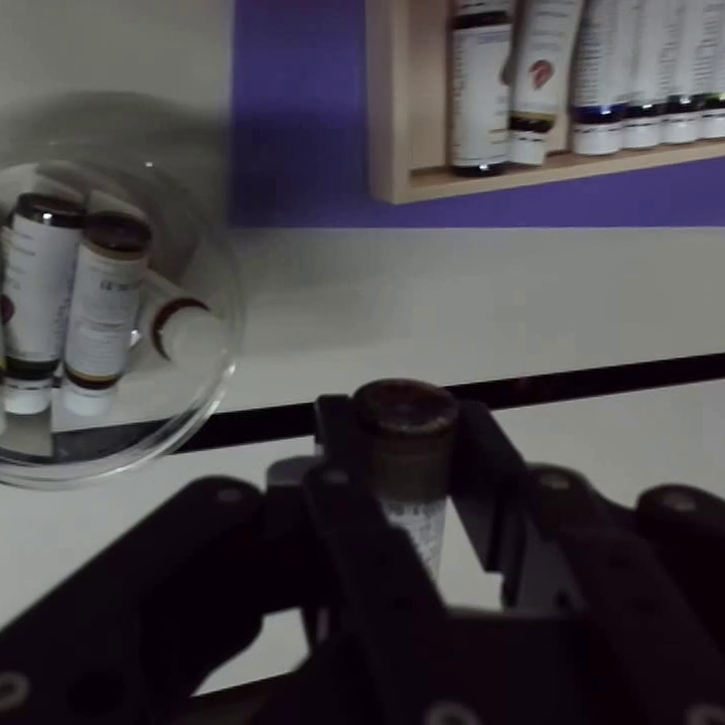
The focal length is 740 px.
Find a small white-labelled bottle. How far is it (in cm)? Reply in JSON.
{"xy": [113, 248], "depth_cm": 24.2}
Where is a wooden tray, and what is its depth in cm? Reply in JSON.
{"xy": [417, 142], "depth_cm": 32.9}
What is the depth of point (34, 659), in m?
0.09
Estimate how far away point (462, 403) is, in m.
0.17
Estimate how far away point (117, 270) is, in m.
0.24
